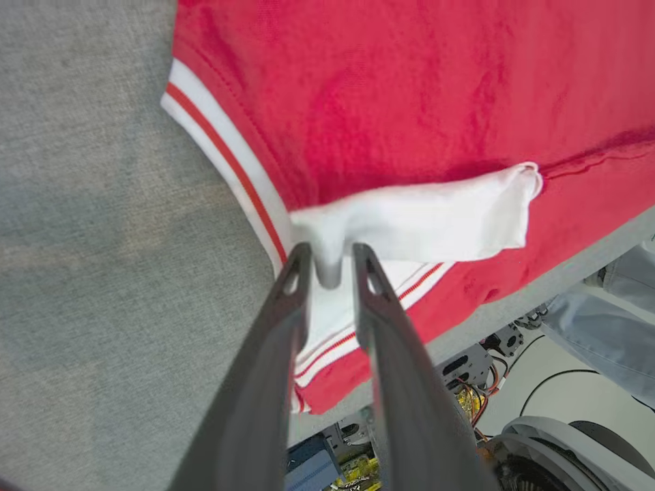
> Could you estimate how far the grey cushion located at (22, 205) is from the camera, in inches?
4.3 inches
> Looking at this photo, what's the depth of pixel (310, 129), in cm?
13.6 centimeters
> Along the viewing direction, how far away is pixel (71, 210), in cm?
11.5 centimeters
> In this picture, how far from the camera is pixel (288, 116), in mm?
130 millimeters
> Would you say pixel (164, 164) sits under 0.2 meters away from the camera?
Yes
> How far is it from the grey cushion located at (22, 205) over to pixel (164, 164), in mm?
48 millimeters
